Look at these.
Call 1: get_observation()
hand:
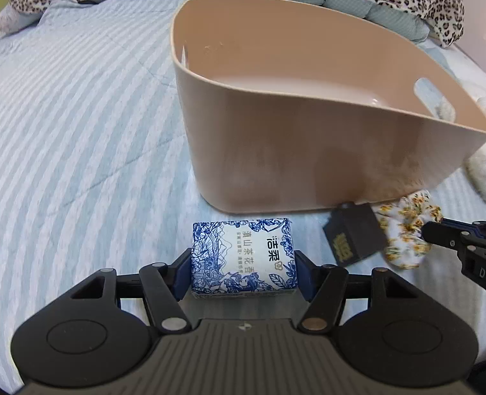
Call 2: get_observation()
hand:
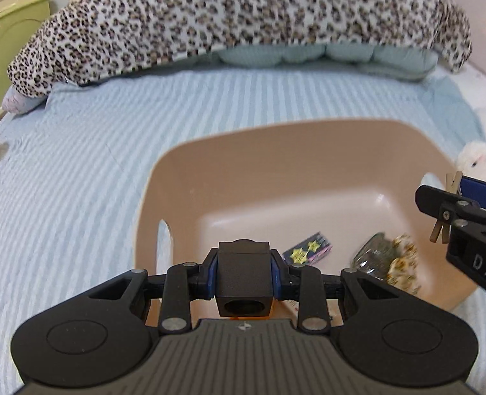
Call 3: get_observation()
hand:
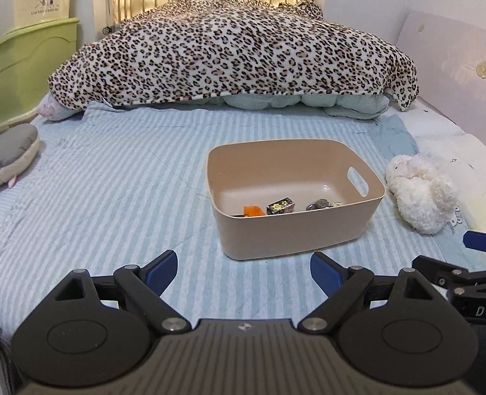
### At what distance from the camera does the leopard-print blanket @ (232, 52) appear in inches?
27.1 inches

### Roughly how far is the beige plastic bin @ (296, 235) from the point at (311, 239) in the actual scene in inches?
1.4 inches

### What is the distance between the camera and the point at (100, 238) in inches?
15.3 inches

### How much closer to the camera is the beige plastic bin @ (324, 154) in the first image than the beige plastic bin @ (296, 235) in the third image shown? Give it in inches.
9.2 inches

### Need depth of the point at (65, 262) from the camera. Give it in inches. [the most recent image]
13.3 inches

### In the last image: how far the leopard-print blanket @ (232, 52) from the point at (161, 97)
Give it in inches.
11.9 inches

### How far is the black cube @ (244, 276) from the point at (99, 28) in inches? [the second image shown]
28.1 inches

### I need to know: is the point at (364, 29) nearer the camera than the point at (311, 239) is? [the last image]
no

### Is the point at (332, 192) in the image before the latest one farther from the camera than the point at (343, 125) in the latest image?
no

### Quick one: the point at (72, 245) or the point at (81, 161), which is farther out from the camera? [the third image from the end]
the point at (81, 161)

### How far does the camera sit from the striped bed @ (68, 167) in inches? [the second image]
13.9 inches

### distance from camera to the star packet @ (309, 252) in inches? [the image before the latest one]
9.2 inches

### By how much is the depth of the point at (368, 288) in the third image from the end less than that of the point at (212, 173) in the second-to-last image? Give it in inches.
6.5 inches

